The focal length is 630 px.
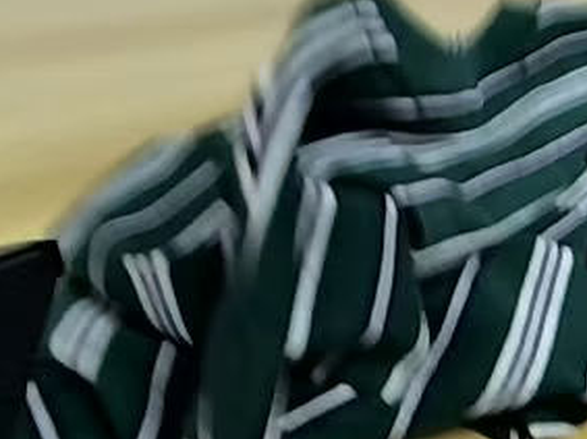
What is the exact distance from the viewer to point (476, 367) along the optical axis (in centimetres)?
17.3

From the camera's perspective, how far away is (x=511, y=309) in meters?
0.178

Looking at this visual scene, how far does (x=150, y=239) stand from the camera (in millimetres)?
163

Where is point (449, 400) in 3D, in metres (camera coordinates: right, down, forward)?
(0.042, 0.050, 0.172)

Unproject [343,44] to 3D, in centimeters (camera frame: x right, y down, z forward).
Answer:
(1.1, -3.8, 13.9)

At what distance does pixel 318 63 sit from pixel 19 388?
8.9 cm

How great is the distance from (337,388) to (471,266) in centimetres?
5.4

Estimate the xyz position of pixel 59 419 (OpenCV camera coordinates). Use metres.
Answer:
(-0.055, 0.047, 0.144)

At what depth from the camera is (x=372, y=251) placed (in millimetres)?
147

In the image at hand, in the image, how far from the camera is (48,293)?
92 mm

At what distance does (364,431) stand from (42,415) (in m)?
0.079

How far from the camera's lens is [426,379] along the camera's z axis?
0.171 meters

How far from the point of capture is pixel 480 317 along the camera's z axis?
0.176m

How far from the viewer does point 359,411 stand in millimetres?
160

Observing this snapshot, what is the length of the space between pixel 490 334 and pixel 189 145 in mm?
98

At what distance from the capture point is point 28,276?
3.39 inches
